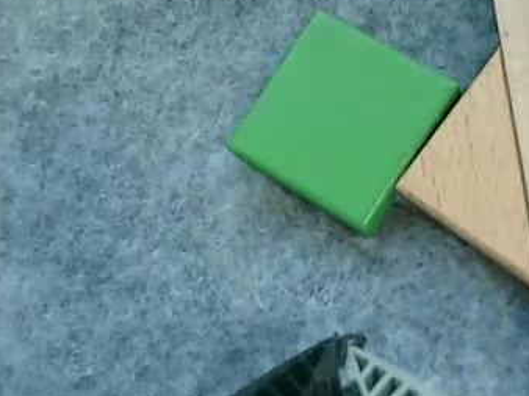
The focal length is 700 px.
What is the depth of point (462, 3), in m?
0.150
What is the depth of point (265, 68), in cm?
16.0
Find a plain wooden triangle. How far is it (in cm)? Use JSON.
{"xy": [476, 174], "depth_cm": 13.3}
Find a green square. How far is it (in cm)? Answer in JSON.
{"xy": [345, 119], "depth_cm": 14.0}
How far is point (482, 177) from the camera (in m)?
0.133
